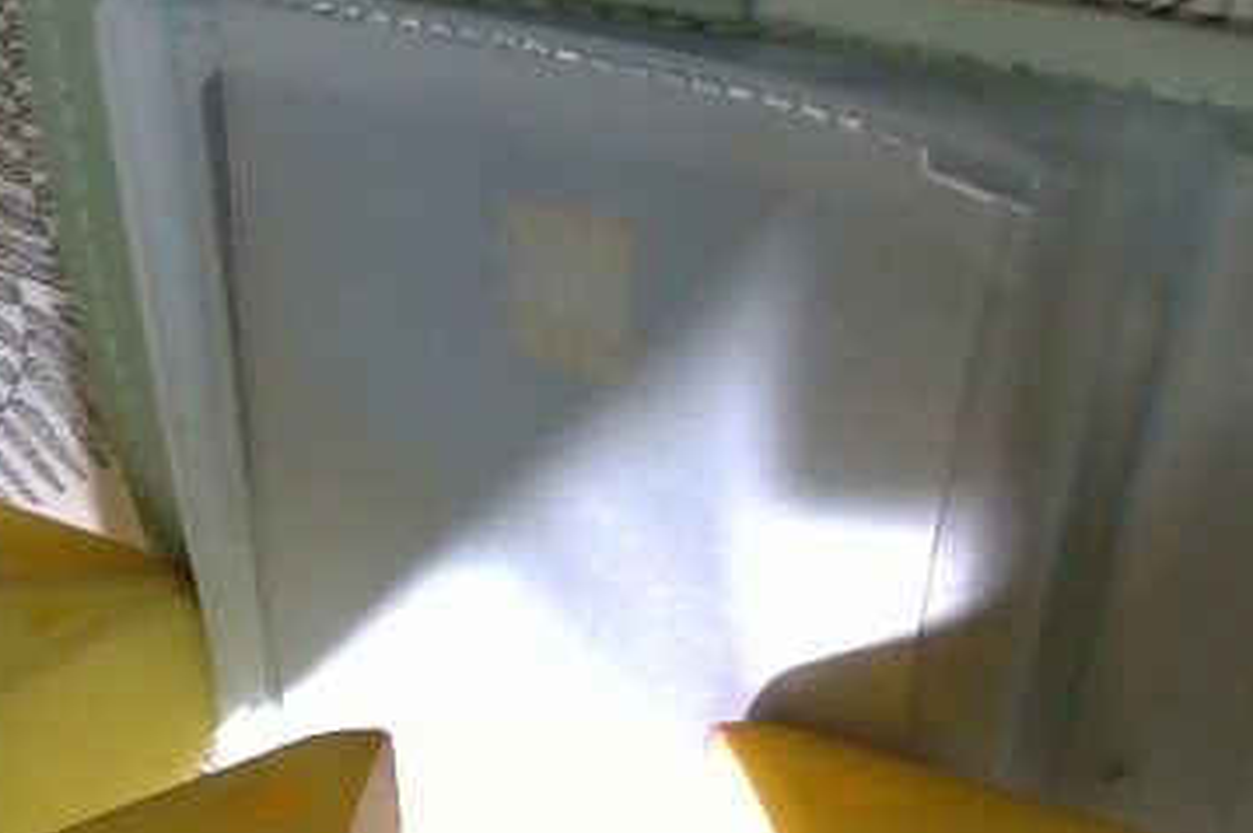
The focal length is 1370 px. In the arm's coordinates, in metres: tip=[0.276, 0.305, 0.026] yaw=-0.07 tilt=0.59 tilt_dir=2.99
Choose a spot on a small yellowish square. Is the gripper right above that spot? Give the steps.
Small yellowish square: at (565, 285)
Going straight down, the gripper lands at: (642, 703)
Offset right in the picture ≈ -0.005 m
Offset up in the picture ≈ 0.033 m
Picture right, in the arm's axes = (cos(yaw), sin(yaw)) = (cos(-0.07), sin(-0.07)) = (0.998, -0.070)
Picture up, in the arm's axes = (-sin(yaw), cos(yaw)) = (0.070, 0.998)
Move = offset right · picture right + offset up · picture up = -0.005 · (0.998, -0.070) + 0.033 · (0.070, 0.998) = (-0.003, 0.033) m
Goal = tip + move = (0.276, 0.305) + (-0.003, 0.033) = (0.273, 0.338) m
Length of the move = √((-0.003)² + 0.033²) = 0.033 m
Lined up (within 0.02 m)? 0.033 ≥ 0.02, so no
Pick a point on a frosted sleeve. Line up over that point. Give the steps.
Frosted sleeve: at (572, 414)
Going straight down, the gripper lands at: (642, 703)
Offset right in the picture ≈ -0.005 m
Offset up in the picture ≈ 0.023 m
Picture right, in the arm's axes = (cos(yaw), sin(yaw)) = (cos(-0.07), sin(-0.07)) = (0.998, -0.070)
Picture up, in the arm's axes = (-sin(yaw), cos(yaw)) = (0.070, 0.998)
Move = offset right · picture right + offset up · picture up = -0.005 · (0.998, -0.070) + 0.023 · (0.070, 0.998) = (-0.003, 0.023) m
Goal = tip + move = (0.276, 0.305) + (-0.003, 0.023) = (0.273, 0.328) m
Length of the move = √((-0.003)² + 0.023²) = 0.023 m
Lined up already (within 0.02 m)? 0.023 ≥ 0.02, so no
